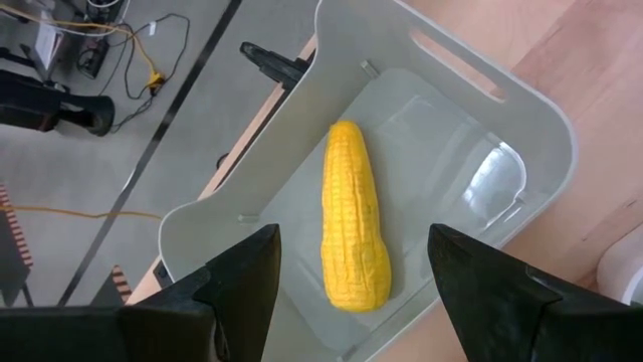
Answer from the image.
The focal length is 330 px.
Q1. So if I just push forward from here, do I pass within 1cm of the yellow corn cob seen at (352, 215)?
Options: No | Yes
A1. No

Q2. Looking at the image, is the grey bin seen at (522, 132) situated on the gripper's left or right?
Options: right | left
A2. right

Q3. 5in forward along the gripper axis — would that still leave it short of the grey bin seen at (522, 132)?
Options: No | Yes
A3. No

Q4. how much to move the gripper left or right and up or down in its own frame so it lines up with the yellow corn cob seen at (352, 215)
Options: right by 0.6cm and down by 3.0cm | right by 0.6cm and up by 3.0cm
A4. right by 0.6cm and down by 3.0cm

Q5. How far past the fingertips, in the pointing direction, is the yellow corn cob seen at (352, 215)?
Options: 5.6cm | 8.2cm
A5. 8.2cm

